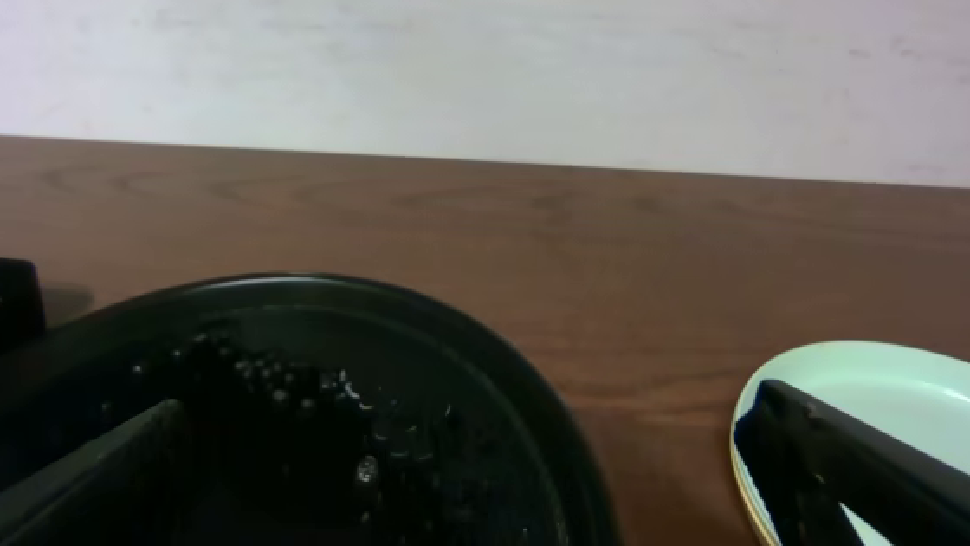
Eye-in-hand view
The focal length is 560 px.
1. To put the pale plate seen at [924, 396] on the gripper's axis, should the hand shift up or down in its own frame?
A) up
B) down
B) down
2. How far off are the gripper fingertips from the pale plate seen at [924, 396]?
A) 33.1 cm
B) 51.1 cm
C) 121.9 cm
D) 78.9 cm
A) 33.1 cm
